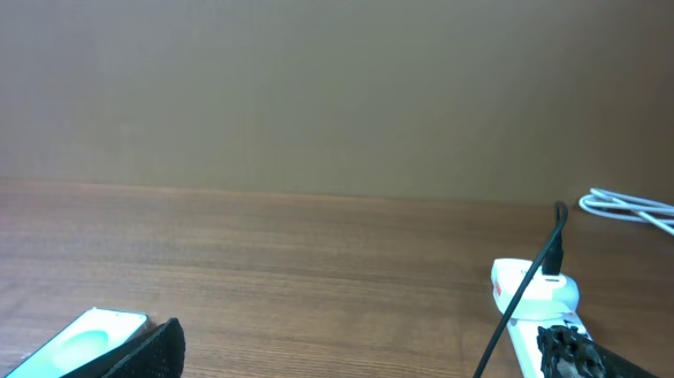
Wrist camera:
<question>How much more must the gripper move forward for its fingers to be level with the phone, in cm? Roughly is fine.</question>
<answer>Roughly 19 cm</answer>
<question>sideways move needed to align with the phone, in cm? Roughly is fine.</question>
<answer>Left by 24 cm</answer>
